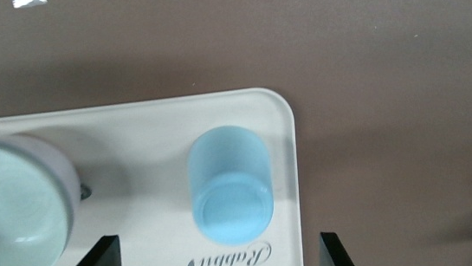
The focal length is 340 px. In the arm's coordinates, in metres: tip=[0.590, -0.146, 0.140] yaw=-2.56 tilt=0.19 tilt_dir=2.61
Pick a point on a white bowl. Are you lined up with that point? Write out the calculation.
White bowl: at (1, 220)
Going straight down, the gripper lands at: (219, 182)
Offset right in the image ~ -0.187 m
Offset up in the image ~ -0.057 m
Image right, in the arm's axes = (cos(yaw), sin(yaw)) = (cos(-2.56), sin(-2.56)) = (-0.836, -0.549)
Image up, in the arm's axes = (-sin(yaw), cos(yaw)) = (0.549, -0.836)
Move = offset right * image right + offset up * image up = -0.187 * (-0.836, -0.549) + (-0.057) * (0.549, -0.836) = (0.125, 0.150) m
Target = tip + move = (0.590, -0.146) + (0.125, 0.150) = (0.715, 0.004) m
Distance to move = sqrt(0.125**2 + 0.150**2) = 0.195 m
Lined up (within 0.02 m)? 0.195 >= 0.02, so no
